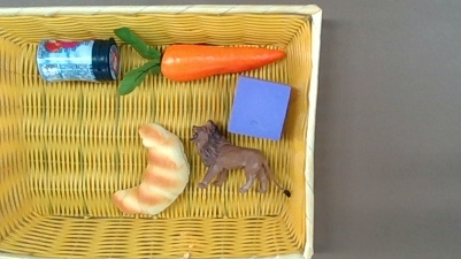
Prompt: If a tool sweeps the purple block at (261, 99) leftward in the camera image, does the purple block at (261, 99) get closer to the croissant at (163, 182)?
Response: yes

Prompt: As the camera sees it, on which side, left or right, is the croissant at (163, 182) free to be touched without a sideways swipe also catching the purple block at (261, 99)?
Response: left

